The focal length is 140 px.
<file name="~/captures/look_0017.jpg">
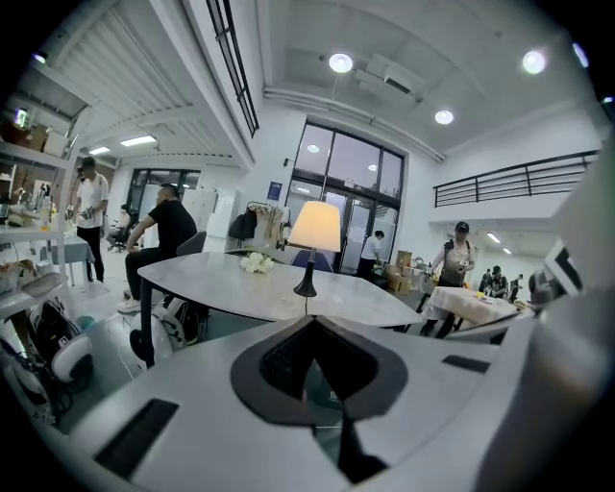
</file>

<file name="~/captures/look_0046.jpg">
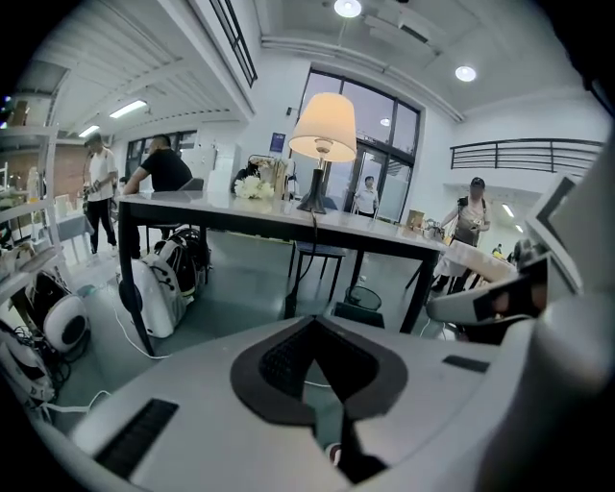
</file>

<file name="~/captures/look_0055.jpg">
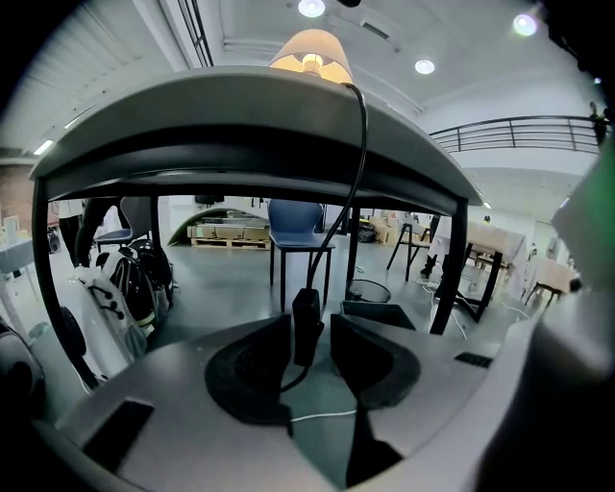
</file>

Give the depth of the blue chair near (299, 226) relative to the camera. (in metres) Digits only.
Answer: 1.14
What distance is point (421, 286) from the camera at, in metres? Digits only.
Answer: 1.32
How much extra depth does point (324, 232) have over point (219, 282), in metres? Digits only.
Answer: 2.82
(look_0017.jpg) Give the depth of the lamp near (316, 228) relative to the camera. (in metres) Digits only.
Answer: 0.50
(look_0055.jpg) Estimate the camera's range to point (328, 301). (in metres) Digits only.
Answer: 1.03
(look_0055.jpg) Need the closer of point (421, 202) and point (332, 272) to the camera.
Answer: point (421, 202)
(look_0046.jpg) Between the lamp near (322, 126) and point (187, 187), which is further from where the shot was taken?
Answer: point (187, 187)
